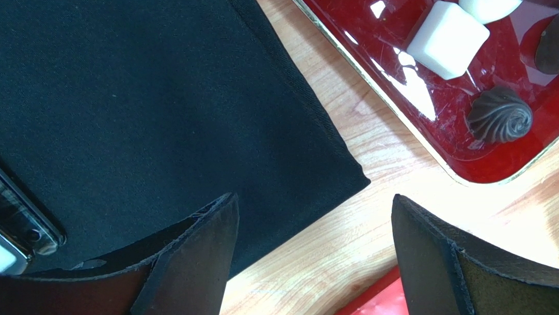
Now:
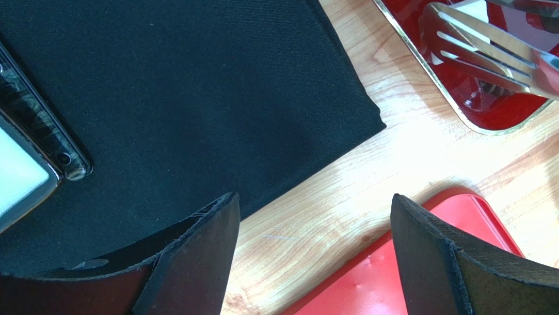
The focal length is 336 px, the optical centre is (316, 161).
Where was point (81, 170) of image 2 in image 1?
[53, 245]
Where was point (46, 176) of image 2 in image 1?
[13, 258]
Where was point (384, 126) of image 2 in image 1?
[368, 180]
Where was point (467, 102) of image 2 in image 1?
[455, 151]
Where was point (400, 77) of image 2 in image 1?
[383, 129]
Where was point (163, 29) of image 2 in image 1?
[128, 99]
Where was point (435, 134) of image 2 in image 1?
[424, 182]
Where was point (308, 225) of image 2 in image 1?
[295, 278]
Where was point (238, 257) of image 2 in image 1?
[225, 311]
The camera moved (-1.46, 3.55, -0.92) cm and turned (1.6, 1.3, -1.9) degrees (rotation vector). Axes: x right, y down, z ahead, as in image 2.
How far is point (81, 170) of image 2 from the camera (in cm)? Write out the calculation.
Same point in image 1: (53, 245)
Lens distortion: small
Without the rotation = (53, 245) rotated by (-1.6, -1.3, 1.9) degrees = (36, 248)
Parallax in y = 248 − 170 = 78 px
Pixels from centre = 248 − 161 = 87 px
Depth = (focal length × move down − pixels from centre × move ahead) ÷ parallax = (336 × 3.55 − 87 × (-0.92)) ÷ 78 = (1192.8 − (-80.04)) ÷ 78 = 1272.84 ÷ 78 = 16.3 cm
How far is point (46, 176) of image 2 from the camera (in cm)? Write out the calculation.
Same point in image 1: (13, 258)
Lens distortion: small
Without the rotation = (13, 258) rotated by (-1.6, -1.3, 1.9) degrees = (-7, 260)
Parallax in y = 260 − 176 = 84 px
Pixels from centre = 260 − 161 = 99 px
Depth = (focal length × move down − pixels from centre × move ahead) ÷ parallax = (336 × 3.55 − 99 × (-0.92)) ÷ 84 = (1192.8 − (-91.08)) ÷ 84 = 1283.88 ÷ 84 = 15.3 cm
